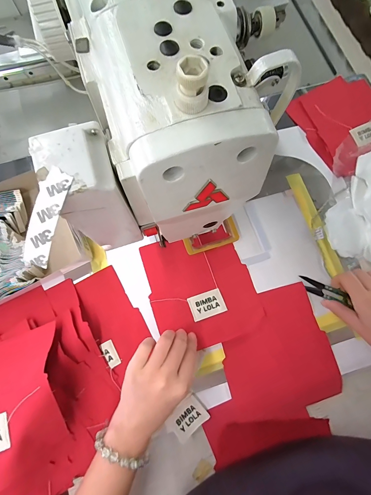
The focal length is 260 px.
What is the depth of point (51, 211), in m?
0.150
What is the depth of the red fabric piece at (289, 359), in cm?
36.9
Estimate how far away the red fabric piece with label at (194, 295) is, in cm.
37.5
